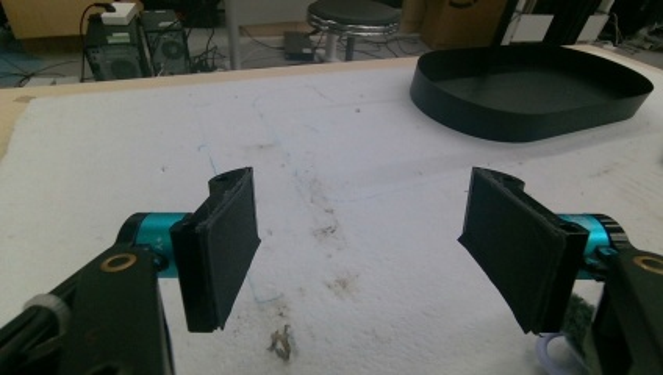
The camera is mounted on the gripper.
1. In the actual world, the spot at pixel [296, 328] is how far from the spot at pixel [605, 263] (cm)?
12.6 centimeters.
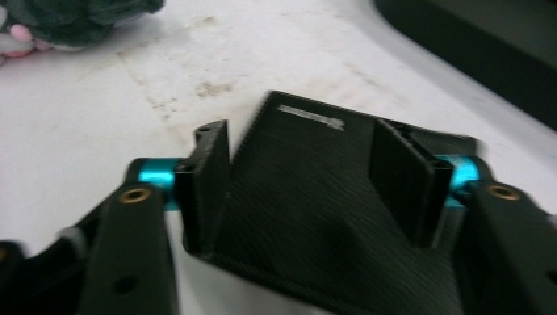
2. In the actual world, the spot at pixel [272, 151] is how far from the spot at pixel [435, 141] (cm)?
8.7 centimeters.
